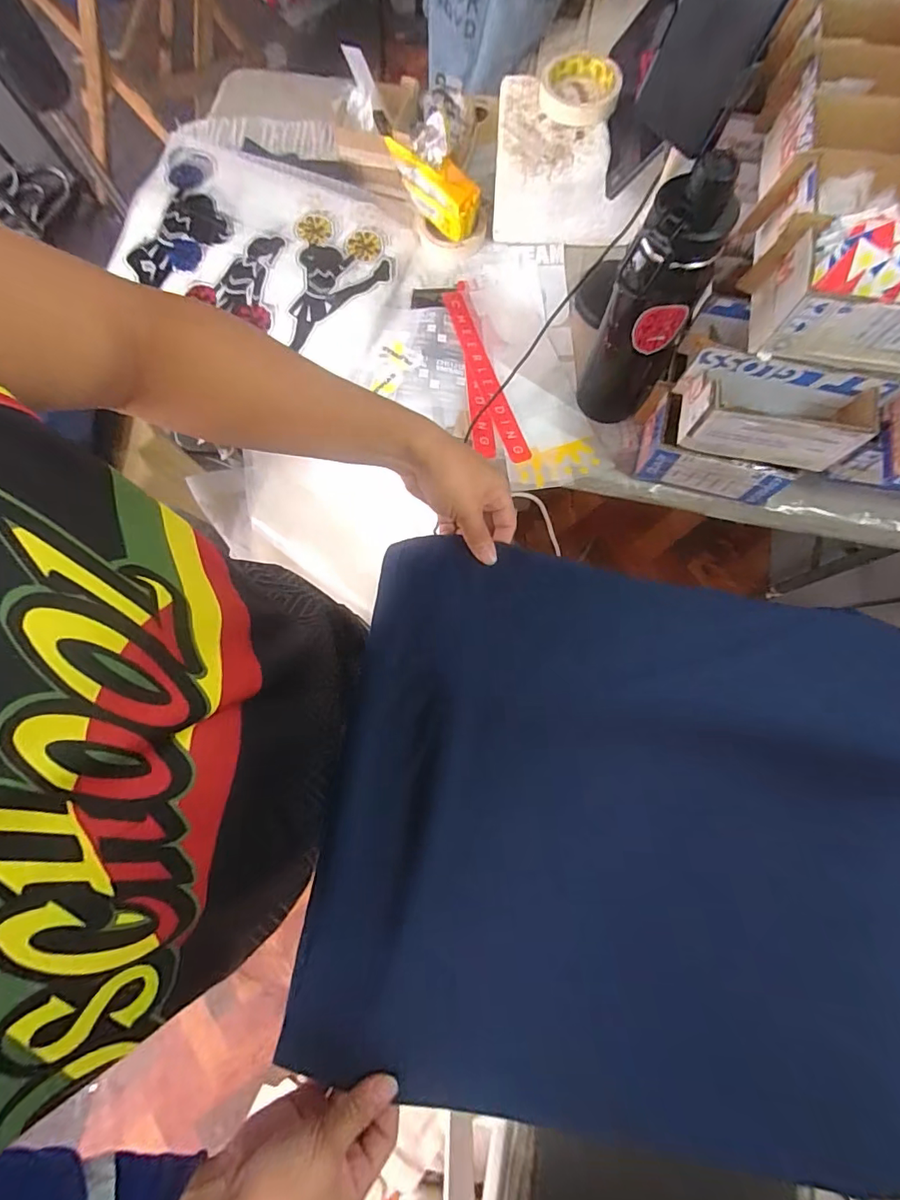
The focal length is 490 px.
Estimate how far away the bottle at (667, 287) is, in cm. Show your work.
Edges: (730, 150), (590, 419)
Actual size ~ 30.9 cm
Size in the image = sqrt((730 - 590)**2 + (419 - 150)**2) = 303 px
Depth = focal length * actual size / size in the image = 490 * 30.9 / 303 = 50.0 cm
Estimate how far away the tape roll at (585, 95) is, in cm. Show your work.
Edges: (538, 89), (621, 89)
Actual size ~ 9.8 cm
Size in the image = 621 - 538 = 83 px
Depth = focal length * actual size / size in the image = 490 * 9.8 / 83 = 57.9 cm
